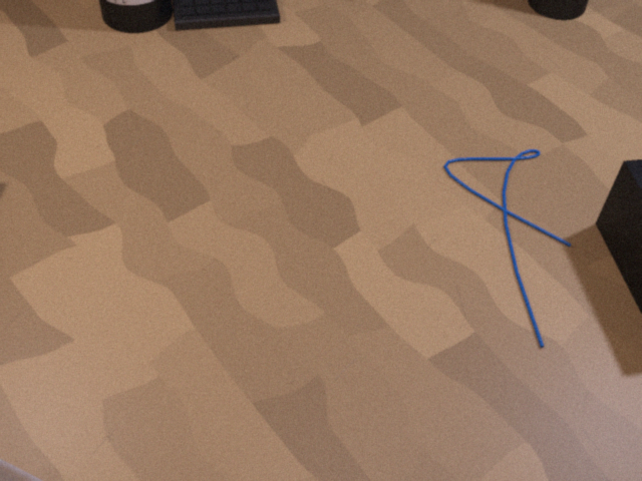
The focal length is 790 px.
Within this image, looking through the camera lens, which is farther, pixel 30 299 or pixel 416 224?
pixel 416 224

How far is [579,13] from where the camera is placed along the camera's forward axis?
1.023 metres

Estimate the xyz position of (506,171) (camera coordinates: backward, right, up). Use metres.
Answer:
(-0.835, 0.195, 0.072)

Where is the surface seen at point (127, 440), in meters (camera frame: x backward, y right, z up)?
(-0.628, -0.153, -0.158)

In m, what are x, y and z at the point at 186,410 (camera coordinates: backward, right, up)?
(-0.646, -0.110, -0.138)

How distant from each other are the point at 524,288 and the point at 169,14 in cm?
55.7

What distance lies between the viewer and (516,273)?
747 millimetres

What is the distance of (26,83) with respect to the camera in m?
0.904

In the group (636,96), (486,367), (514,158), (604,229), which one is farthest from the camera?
(636,96)

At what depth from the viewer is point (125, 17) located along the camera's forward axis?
3.131 ft

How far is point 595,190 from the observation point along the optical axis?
825mm

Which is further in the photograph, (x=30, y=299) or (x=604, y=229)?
(x=604, y=229)

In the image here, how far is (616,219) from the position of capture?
2.467 ft

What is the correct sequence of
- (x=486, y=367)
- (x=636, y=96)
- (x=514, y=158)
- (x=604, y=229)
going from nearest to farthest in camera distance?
(x=486, y=367)
(x=604, y=229)
(x=514, y=158)
(x=636, y=96)

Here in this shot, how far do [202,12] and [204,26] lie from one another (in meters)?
0.017

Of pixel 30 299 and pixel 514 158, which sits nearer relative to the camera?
pixel 30 299

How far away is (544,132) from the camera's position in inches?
34.69

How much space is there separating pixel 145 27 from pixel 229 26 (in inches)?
3.98

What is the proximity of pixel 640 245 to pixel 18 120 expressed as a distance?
64.8cm

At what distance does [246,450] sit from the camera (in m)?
0.626

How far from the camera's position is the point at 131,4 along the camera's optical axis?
941 mm

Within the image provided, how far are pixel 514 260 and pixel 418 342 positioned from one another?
13.5cm

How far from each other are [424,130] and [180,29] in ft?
1.097
